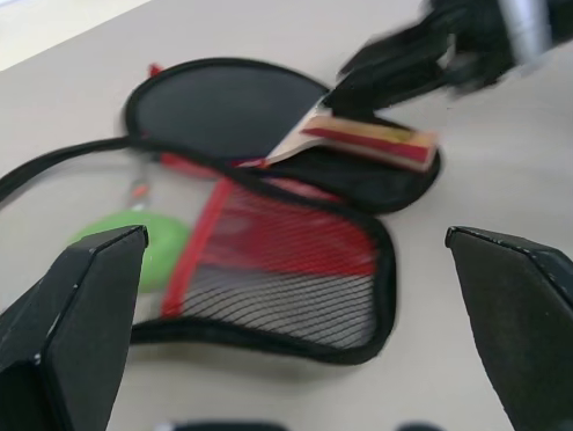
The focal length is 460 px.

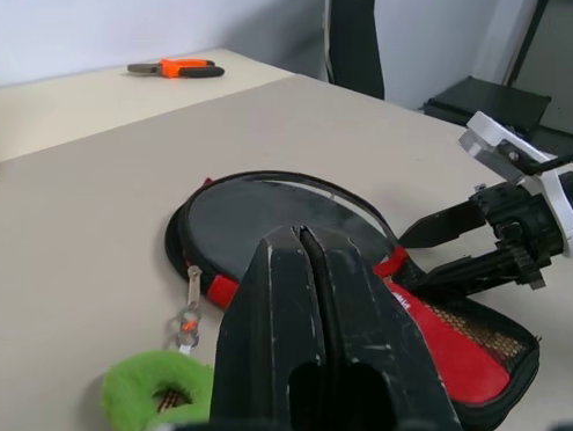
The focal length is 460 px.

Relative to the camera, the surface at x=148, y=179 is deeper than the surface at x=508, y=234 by 5.3in.
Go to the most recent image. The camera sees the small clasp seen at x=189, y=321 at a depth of 11.2in.
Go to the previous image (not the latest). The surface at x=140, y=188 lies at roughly 12.4in from the camera.
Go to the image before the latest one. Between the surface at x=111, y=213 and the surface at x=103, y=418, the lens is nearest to the surface at x=103, y=418.
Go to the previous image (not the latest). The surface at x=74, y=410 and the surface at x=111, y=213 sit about 9.8in from each other.
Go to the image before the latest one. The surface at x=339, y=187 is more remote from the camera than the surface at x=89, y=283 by 9.3in.
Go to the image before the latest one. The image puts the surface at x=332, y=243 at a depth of 10.8in.
